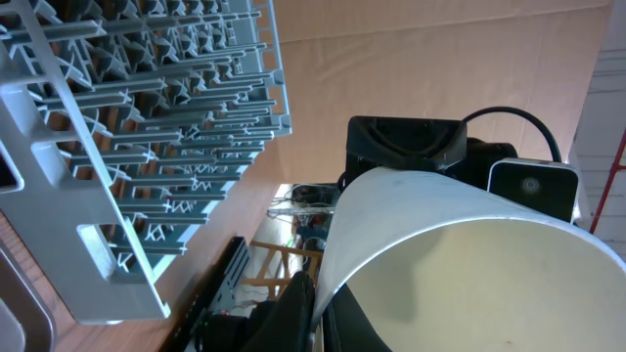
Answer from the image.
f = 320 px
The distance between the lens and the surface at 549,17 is 65.2 centimetres.
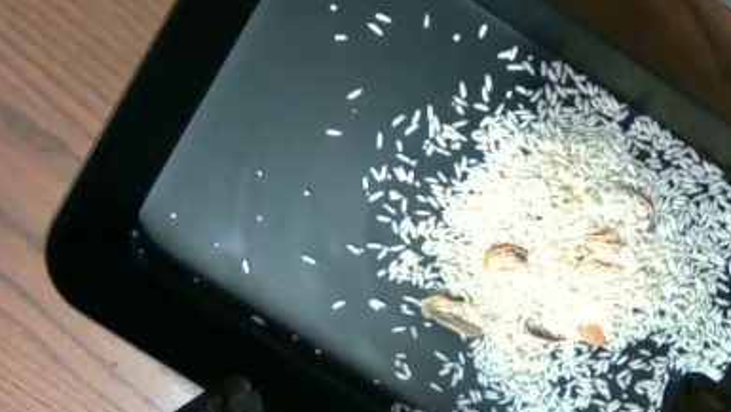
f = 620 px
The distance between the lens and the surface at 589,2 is 23.4 centimetres.
